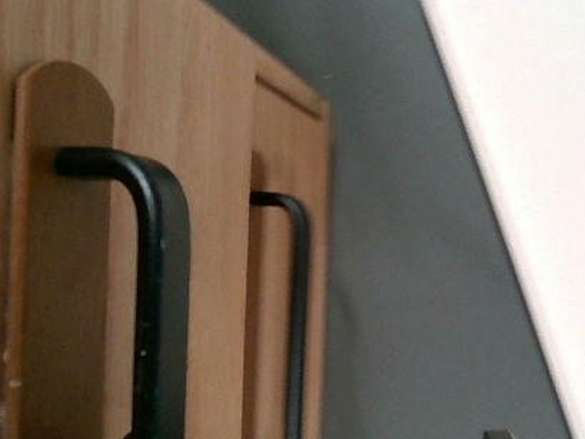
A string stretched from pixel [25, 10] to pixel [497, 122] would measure 11.4 in.
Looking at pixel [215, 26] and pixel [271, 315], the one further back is pixel [271, 315].
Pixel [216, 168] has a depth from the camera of 9.9 in.
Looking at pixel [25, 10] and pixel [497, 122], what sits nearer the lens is pixel [25, 10].
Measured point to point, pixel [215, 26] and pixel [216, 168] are 2.4 in apart.
